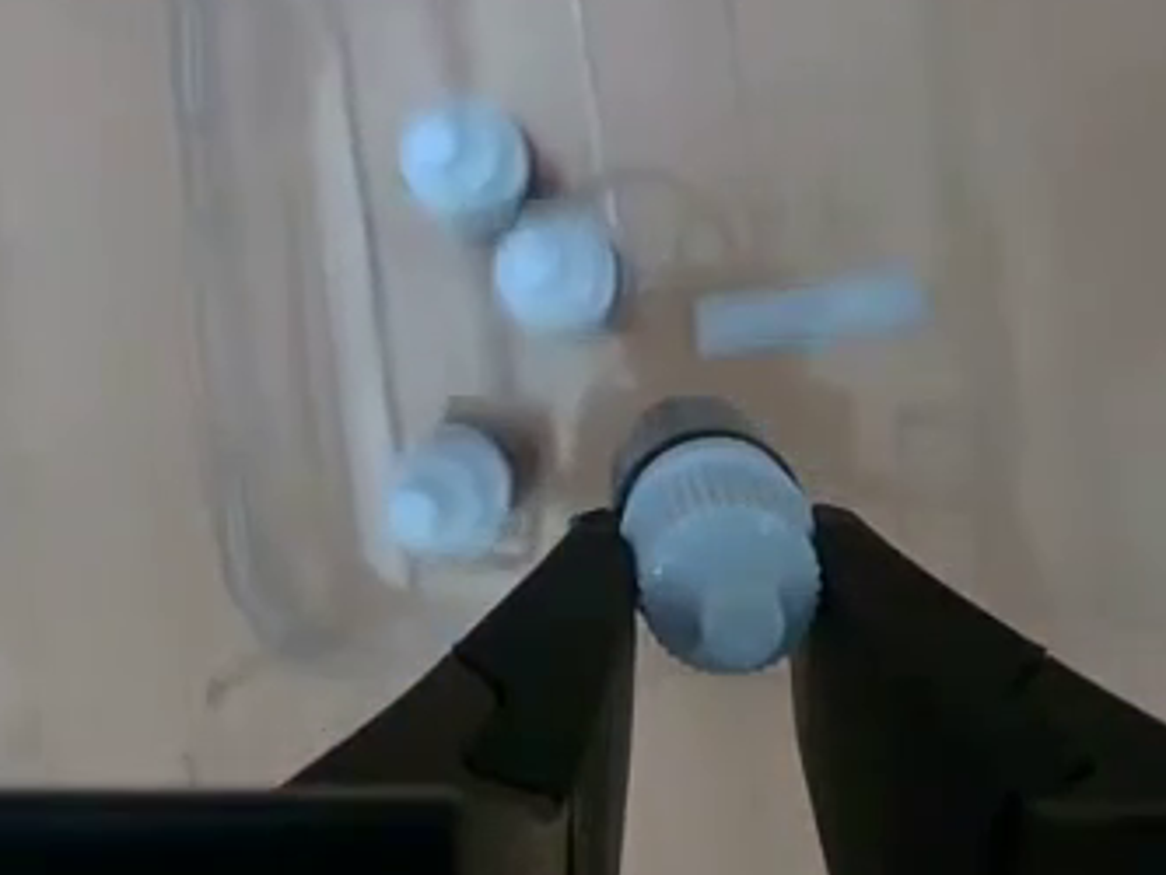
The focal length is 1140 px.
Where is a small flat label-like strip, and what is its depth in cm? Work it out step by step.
Position in the image: (810, 309)
Opposite edges: (698, 332), (930, 295)
Apparent size = √((930 − 698)² + (332 − 295)²) = 235 px
Actual size ≈ 4.5 cm
Depth = focal length × actual size ÷ apparent size = 1140 × 4.5 ÷ 235 = 21.8 cm
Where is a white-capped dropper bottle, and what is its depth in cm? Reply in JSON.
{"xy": [709, 537], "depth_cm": 9.5}
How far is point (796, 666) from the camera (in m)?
0.096
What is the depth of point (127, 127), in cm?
22.8
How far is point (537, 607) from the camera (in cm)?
8.2
